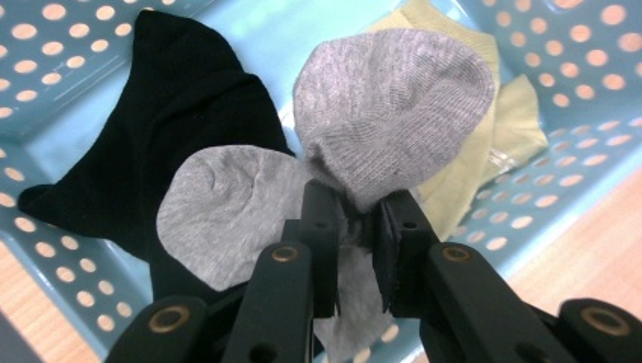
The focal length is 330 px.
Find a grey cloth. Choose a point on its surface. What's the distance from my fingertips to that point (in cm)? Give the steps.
Where the fingertips would meet: at (349, 203), depth ≈ 11.4 cm
Grey cloth: at (392, 86), depth ≈ 10.7 cm
Forward = object depth - fingertip depth = 10.7 - 11.4 = -0.7 cm
Right of the fingertips ≈ 1.4 cm
Down from the fingertips ≈ -3.8 cm
Distance = √(forward² + right² + down²) = √((-0.7)² + 1.4² + (-3.8)²) = 4.1 cm
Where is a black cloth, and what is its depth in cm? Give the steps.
Location: (194, 105)
Edges: (119, 245), (238, 62)
Apparent size = √((238 - 119)² + (245 - 62)²) = 218 px
Actual size ≈ 11.9 cm
Depth = focal length × actual size / apparent size = 330 × 11.9 / 218 = 18.0 cm
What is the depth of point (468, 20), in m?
0.210
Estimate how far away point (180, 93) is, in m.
0.178
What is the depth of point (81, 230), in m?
0.161
